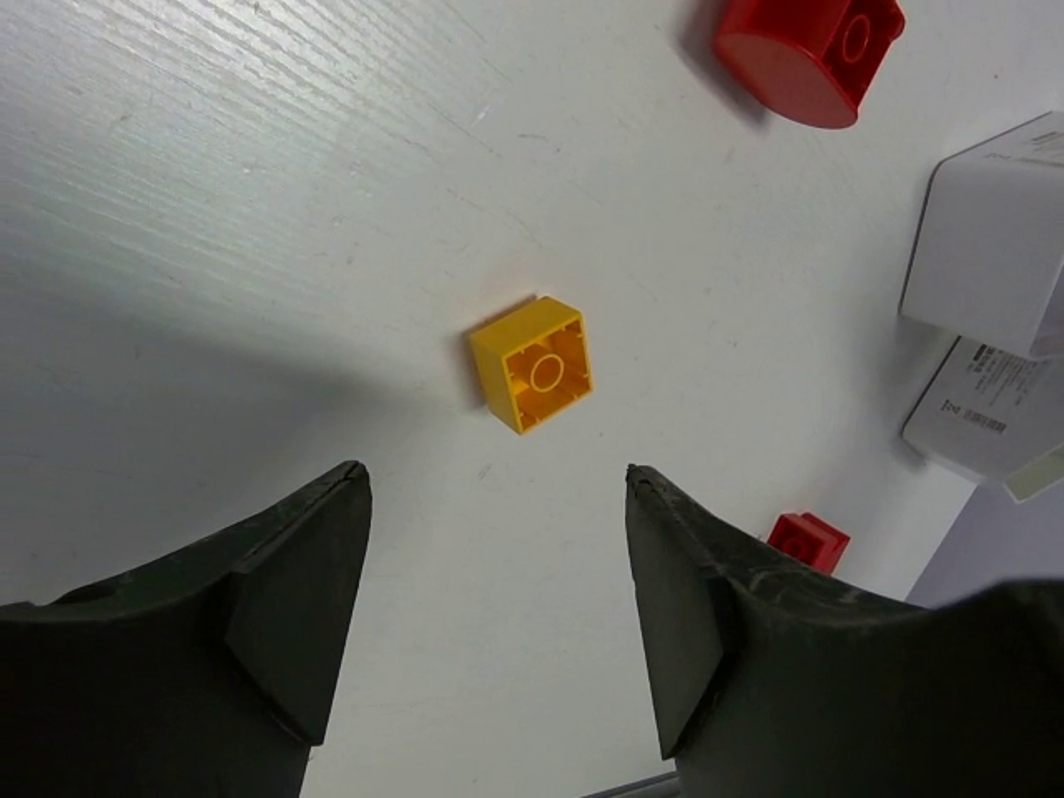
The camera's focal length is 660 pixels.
For the small yellow square plastic brick @ (x=529, y=356), is its width over 2 cm?
(A) Yes
(B) No
A
For this image, determine the depth of the small yellow square plastic brick @ (x=529, y=356).
(A) 10.1 cm
(B) 20.6 cm
(C) 14.4 cm
B
